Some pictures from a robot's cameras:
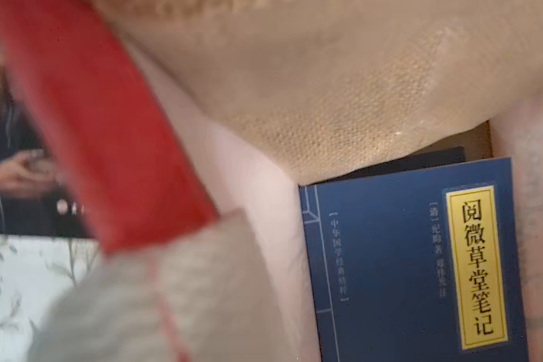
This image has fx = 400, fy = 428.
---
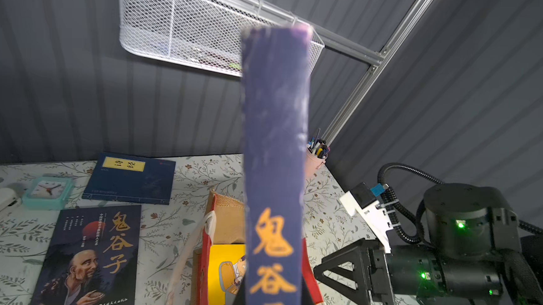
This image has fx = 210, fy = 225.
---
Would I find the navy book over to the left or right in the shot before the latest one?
Right.
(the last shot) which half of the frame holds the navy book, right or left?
Left.
